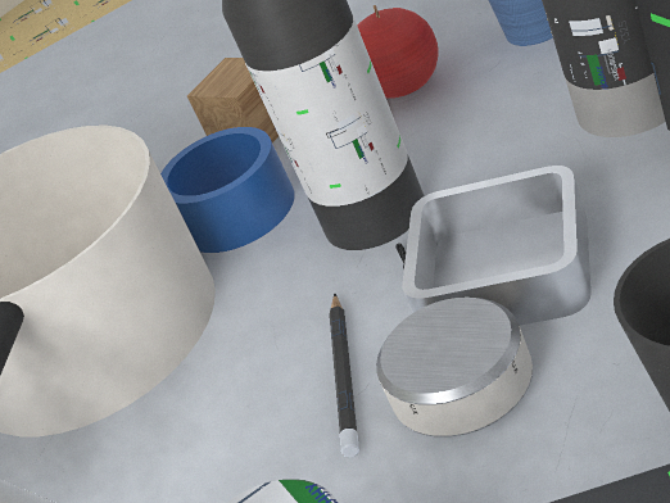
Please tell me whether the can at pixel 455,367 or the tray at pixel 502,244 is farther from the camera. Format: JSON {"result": "tray"}
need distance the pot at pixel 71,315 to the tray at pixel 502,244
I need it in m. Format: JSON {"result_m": 0.278}
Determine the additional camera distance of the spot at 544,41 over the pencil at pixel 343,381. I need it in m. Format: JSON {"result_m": 0.246}
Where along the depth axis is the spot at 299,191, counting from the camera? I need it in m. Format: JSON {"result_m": 0.965}
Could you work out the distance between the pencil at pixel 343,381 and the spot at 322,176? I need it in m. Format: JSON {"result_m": 0.152}
